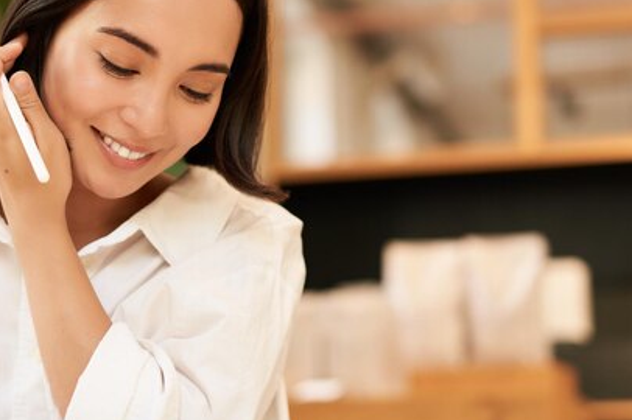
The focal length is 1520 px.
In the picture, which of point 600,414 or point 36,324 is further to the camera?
point 600,414

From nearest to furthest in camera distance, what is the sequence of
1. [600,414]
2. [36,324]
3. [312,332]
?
[36,324] → [312,332] → [600,414]

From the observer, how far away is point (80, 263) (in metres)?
1.19

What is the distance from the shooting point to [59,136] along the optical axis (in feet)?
3.98

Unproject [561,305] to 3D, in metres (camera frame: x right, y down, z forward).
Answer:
(0.77, 0.30, 4.84)

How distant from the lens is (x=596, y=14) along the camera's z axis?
4919mm

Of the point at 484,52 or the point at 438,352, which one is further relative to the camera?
the point at 484,52

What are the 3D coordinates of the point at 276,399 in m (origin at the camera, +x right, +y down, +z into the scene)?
(-0.04, 0.17, 1.36)

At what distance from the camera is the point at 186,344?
1.23 meters

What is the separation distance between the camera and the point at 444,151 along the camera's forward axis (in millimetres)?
5028

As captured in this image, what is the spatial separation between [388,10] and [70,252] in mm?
4075

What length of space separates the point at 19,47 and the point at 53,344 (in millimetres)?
252

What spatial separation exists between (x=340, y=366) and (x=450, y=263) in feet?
2.12

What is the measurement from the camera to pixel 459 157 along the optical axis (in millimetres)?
5003

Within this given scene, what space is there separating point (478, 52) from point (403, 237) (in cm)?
71

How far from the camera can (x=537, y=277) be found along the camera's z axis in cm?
393

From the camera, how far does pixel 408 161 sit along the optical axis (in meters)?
5.06

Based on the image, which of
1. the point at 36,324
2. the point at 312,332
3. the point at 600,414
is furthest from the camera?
the point at 600,414

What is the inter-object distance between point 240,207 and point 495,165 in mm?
3702

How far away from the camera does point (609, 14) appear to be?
16.1 feet

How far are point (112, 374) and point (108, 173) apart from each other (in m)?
0.19

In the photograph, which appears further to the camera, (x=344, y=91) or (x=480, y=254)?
(x=344, y=91)

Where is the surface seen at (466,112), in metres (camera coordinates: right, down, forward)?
(0.49, -0.32, 5.01)
